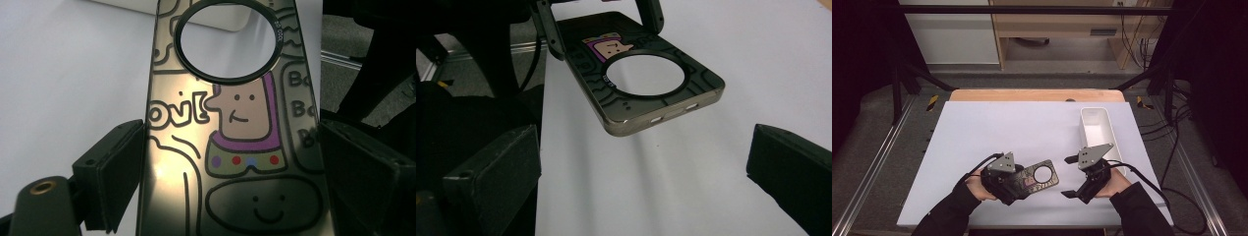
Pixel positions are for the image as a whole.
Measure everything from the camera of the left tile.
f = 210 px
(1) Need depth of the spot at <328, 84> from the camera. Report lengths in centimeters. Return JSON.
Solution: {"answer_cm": 97.8}
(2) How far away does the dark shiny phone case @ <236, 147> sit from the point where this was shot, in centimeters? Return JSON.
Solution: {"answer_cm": 8.4}
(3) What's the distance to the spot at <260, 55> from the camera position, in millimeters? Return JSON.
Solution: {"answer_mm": 271}
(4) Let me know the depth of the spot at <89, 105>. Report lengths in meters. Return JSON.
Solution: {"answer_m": 0.218}
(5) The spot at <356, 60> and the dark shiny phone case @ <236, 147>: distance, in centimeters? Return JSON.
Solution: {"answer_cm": 122.6}
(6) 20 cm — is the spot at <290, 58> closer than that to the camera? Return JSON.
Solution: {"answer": true}
